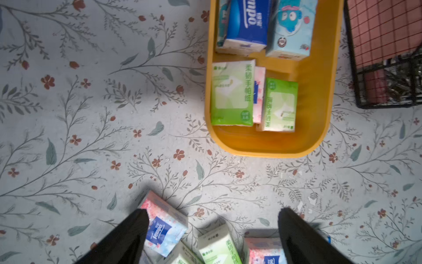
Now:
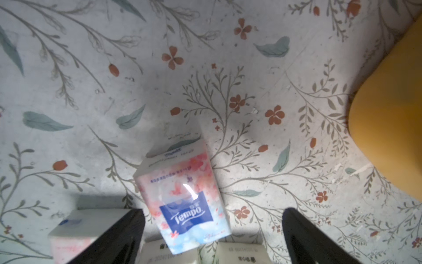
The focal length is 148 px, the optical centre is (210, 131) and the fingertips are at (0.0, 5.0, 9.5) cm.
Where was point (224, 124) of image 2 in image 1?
[157, 175]
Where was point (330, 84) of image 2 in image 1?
[195, 123]
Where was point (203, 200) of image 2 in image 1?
[159, 220]
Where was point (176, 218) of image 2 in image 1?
[153, 236]
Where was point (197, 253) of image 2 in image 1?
[182, 247]
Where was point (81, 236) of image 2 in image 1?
out of view
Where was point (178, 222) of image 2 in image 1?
[155, 238]
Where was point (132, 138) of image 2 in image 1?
[118, 211]
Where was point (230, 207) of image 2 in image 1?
[190, 213]
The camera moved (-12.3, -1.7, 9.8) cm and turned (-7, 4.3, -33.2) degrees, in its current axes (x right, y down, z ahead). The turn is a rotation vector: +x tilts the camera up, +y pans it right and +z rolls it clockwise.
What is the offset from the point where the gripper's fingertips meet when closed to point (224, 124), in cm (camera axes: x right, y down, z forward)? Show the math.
Match in image 1: (157, 175)
Lens distortion: small
Corrected for the turn = (157, 175) rotated by (7, -4.3, 33.2) degrees = (135, 118)
Disparity in x = 135 − 224 = -89 px
Pixels from centre = 135 − 210 = -75 px
Depth = (focal length × move right − pixels from centre × move ahead) ÷ disparity = (148 × (-12.3) − (-75) × 9.8) ÷ (-89) = (-1820.4 − (-735)) ÷ (-89) = -1085.4 ÷ (-89) = 12.2 cm
Right of the camera = (x − centre x) × depth ÷ focal length = (224 − 210) × 12.2 ÷ 148 = 1.2 cm
Down from the camera = (y − centre y) × depth ÷ focal length = (124 − 131) × 12.2 ÷ 148 = -0.6 cm
From the fingertips = (right, down, depth) − fingertips = (1.2, -0.6, 12.2) − (0.0, 5.0, 9.5) = (1.2, -5.6, 2.7) cm
If I closed now, would that point be between the fingertips? no
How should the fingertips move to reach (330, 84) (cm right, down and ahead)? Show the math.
Match in image 1: (195, 123)
Lens distortion: small
Corrected for the turn = (195, 123) rotated by (7, -4.3, 33.2) degrees = (196, 95)
Disparity in x = 196 − 330 = -134 px
Pixels from centre = 196 − 210 = -14 px
Depth = (focal length × move right − pixels from centre × move ahead) ÷ disparity = (148 × (-12.3) − (-14) × 9.8) ÷ (-134) = (-1820.4 − (-137.2)) ÷ (-134) = -1683.2 ÷ (-134) = 12.6 cm
Right of the camera ≈ 10.2 cm
Down from the camera ≈ -3.7 cm
From the fingertips = (right, down, depth) − fingertips = (10.2, -3.7, 12.6) − (0.0, 5.0, 9.5) = (10.2, -8.7, 3.1) cm
If I closed now, would that point be between the fingertips? no
